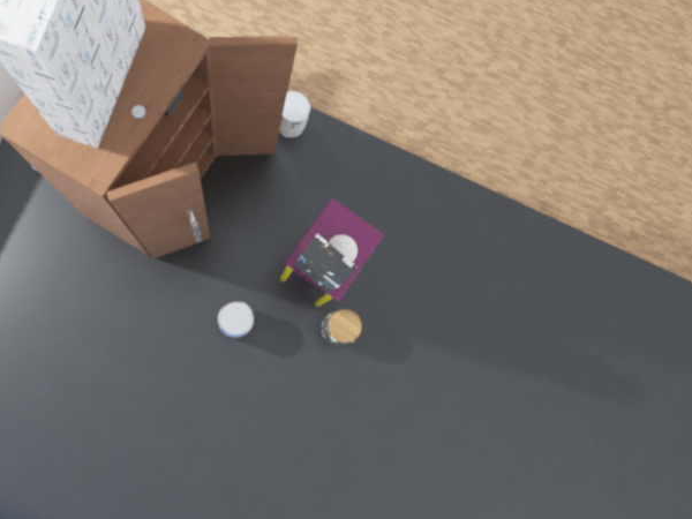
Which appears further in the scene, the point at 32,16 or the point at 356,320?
the point at 356,320

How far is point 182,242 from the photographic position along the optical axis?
1.502 m

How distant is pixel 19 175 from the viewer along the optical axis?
1532 millimetres

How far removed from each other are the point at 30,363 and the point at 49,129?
68.9 centimetres

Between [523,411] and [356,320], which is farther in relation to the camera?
[523,411]

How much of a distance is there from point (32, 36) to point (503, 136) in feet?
6.714

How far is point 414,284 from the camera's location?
5.389 ft

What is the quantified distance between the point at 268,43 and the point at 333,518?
3.346 feet

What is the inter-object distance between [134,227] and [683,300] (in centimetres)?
132.4

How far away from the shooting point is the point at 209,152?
1.587m

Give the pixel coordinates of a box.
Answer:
[324,264]

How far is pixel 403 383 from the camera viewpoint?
160.6cm

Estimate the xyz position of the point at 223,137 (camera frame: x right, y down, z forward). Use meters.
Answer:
(-0.261, -0.259, 1.481)

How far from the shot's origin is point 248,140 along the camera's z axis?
151.1cm

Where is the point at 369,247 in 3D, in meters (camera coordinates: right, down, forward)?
(0.044, -0.023, 1.324)

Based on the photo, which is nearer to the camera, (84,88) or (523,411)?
(84,88)

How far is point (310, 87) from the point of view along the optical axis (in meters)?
2.426

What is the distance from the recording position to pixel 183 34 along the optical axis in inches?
40.76

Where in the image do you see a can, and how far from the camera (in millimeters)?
[294,114], 1539 millimeters
